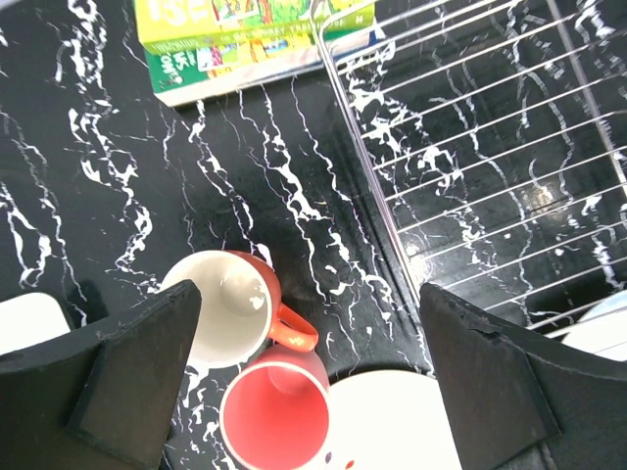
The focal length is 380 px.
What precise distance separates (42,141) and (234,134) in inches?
7.82

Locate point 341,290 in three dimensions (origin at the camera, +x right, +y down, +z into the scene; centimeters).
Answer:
(2.5, 4.9, 36.2)

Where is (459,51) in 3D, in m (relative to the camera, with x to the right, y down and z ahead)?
(0.137, -0.177, 0.357)

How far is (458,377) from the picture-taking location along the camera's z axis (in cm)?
11.0

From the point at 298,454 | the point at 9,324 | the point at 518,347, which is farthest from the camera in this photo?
the point at 9,324

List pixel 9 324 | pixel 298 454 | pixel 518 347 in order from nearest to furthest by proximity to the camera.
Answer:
pixel 518 347 → pixel 298 454 → pixel 9 324

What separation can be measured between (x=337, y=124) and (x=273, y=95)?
0.068 metres

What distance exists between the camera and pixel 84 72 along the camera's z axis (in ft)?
1.249

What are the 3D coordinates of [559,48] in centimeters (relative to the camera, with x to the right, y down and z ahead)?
(22.8, -17.7, 35.1)

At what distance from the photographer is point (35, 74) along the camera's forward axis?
0.384 m

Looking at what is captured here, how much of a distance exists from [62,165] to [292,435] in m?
0.339

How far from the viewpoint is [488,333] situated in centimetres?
9.3

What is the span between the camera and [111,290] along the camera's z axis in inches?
14.85

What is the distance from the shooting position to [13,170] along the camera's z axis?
1.262 ft

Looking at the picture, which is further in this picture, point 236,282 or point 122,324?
point 236,282

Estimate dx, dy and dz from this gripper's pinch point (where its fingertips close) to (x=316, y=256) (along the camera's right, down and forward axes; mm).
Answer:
(4, -3, 215)

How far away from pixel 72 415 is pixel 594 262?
410 mm

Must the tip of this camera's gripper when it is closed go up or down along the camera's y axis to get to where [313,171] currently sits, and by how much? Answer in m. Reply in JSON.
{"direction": "up", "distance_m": 0.083}

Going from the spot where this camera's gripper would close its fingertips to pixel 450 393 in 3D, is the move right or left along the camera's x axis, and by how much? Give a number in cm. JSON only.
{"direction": "right", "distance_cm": 4.3}

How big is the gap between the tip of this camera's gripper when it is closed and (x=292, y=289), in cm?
21.9

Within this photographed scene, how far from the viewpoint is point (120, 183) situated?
14.85 inches

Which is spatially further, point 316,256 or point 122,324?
point 316,256

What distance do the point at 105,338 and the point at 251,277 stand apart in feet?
0.908

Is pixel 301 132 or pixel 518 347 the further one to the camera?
pixel 301 132

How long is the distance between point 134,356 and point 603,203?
40.6cm

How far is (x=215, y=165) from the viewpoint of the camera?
37.1 cm

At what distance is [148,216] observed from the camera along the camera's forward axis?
0.375 m
